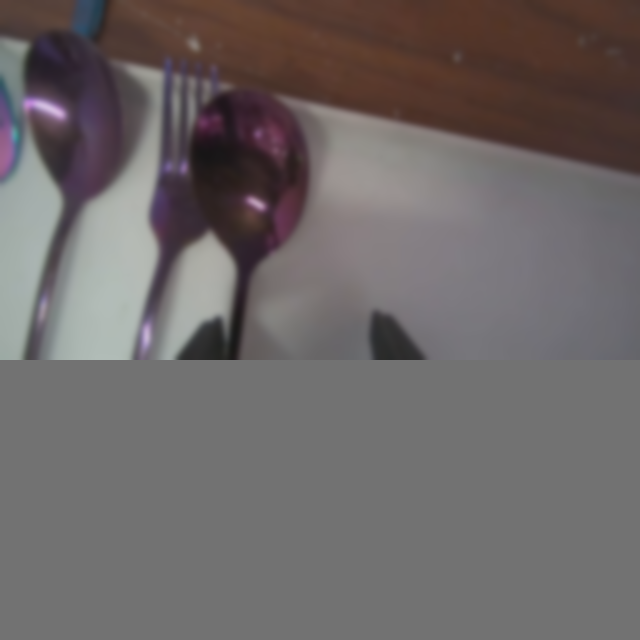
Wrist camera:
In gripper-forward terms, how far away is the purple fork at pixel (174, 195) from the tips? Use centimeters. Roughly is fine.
3 cm
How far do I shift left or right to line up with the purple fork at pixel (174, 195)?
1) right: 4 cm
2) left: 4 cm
2)
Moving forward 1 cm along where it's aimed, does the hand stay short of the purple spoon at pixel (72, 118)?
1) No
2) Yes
2)
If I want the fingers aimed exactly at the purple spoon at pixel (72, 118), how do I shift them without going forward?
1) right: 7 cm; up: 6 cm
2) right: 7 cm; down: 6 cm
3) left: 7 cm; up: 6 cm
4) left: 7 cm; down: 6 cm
3)
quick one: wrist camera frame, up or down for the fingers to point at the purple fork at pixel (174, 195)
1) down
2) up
2)
